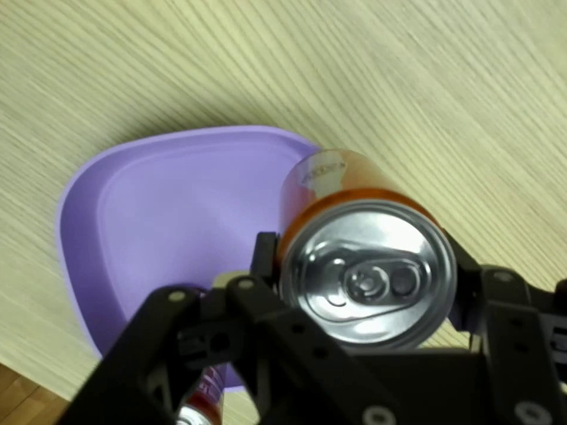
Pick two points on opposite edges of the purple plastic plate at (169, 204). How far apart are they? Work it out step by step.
True size ≈ 16.7 cm
Opposite edges: (63, 276), (298, 136)
Apparent size = √((298 - 63)² + (276 - 136)²) = 274 px
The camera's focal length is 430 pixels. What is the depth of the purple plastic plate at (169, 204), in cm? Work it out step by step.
Depth = focal length · true size / apparent size = 430 · 16.7 / 274 = 26.2 cm
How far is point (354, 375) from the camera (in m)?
0.077
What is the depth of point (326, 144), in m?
0.277
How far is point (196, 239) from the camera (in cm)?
29.3
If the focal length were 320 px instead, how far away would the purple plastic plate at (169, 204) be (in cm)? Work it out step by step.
Depth = focal length · true size / apparent size = 320 · 16.7 / 274 = 19.5 cm
